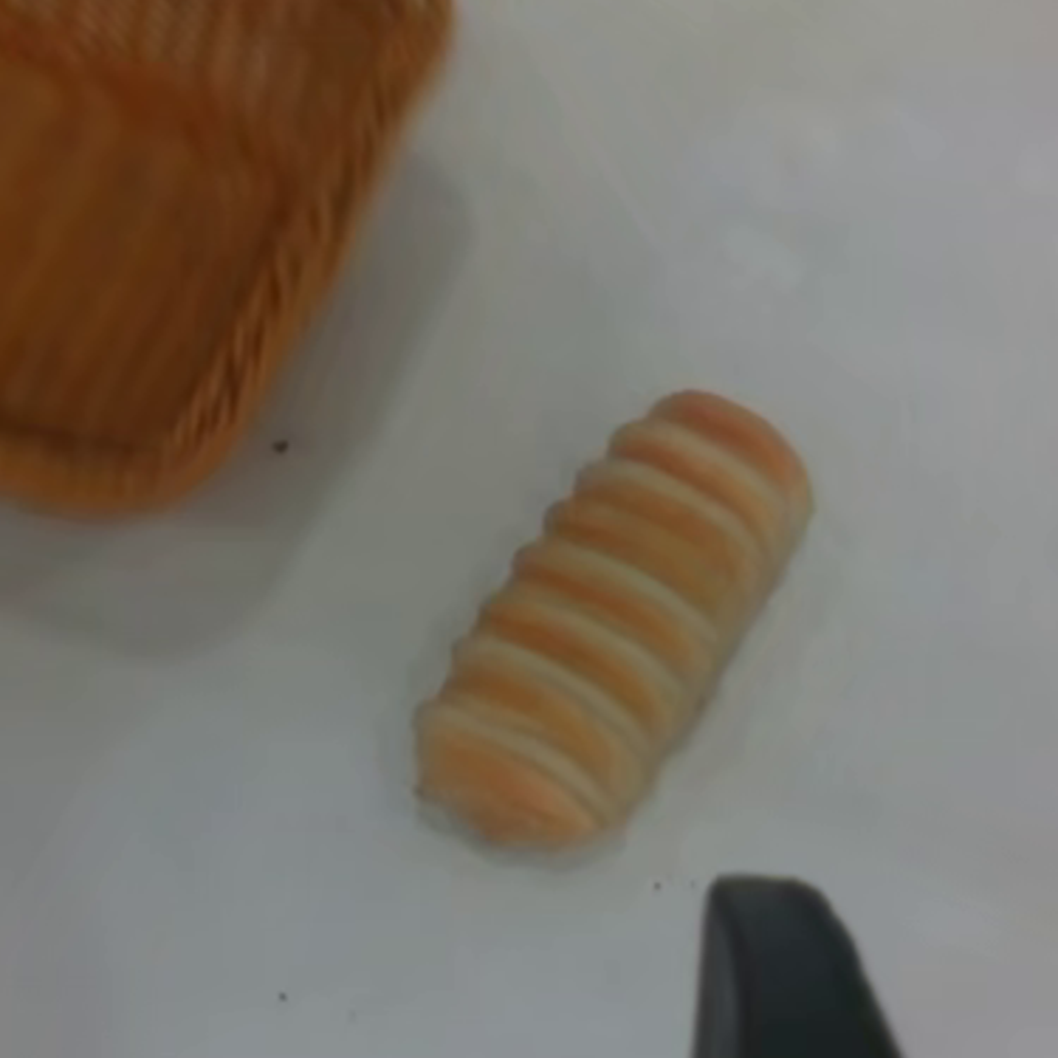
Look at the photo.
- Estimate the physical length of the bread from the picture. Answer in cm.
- 14.3 centimeters
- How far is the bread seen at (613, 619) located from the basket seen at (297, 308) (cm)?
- 11.7 centimeters
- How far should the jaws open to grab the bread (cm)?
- 6.3 centimeters
